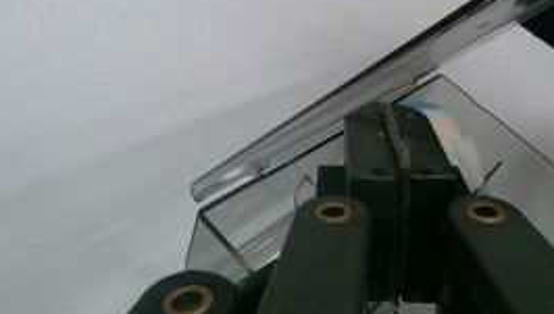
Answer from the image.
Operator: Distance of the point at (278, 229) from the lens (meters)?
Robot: Maybe 0.207 meters.
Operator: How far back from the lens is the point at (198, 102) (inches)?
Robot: Its depth is about 9.8 inches.
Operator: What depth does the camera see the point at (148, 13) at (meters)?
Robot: 0.289 meters, roughly.
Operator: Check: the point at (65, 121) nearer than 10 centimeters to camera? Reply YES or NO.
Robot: NO
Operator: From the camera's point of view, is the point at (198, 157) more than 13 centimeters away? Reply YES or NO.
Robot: YES
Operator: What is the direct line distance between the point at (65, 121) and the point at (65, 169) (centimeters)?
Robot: Around 2.7 centimeters, point to point.
